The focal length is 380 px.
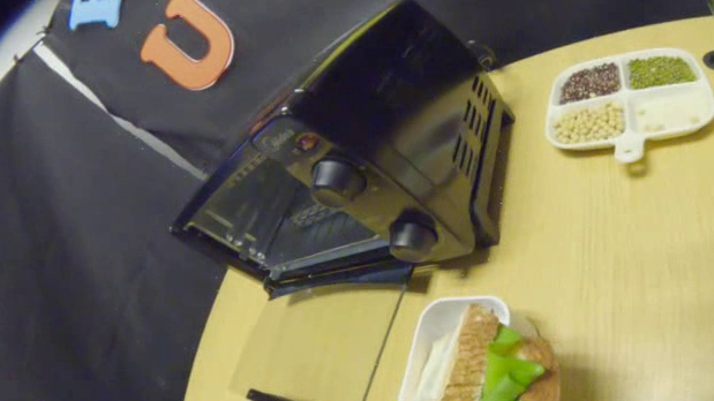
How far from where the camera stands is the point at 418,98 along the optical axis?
0.900 ft

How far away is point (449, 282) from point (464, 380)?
190mm

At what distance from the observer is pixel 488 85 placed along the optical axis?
360mm

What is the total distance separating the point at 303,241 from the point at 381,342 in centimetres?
20.5

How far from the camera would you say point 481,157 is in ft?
1.002

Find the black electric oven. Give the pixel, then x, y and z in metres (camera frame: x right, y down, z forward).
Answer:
(380, 144), at (0.013, -0.040, 0.234)

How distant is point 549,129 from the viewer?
11.90 inches

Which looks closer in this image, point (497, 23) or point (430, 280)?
point (430, 280)

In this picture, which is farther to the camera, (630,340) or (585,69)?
(585,69)

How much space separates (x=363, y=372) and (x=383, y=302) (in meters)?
0.079

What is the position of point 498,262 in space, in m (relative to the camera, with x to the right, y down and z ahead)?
(0.109, 0.053, 0.270)

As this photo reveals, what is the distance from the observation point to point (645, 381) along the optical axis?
0.128m

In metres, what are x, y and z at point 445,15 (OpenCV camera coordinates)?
(0.116, -0.356, 0.540)

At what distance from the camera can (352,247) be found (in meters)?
0.379

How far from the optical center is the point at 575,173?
26.7 cm

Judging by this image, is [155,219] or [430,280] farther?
[155,219]

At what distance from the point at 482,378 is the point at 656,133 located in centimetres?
24.2

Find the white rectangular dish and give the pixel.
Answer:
[441,330]

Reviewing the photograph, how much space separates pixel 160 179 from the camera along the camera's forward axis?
110.2 centimetres
